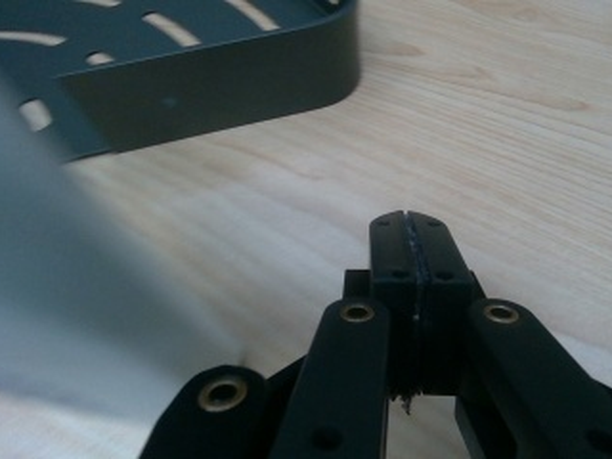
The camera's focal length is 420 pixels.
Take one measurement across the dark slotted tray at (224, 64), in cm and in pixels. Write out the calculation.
Physical span ≈ 17.8 cm
Opposite edges: (4, 80), (356, 80)
Span in the image = 356 − 4 = 352 px
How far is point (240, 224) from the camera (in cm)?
16.2
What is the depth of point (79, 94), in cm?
15.6
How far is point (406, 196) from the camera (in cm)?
16.8
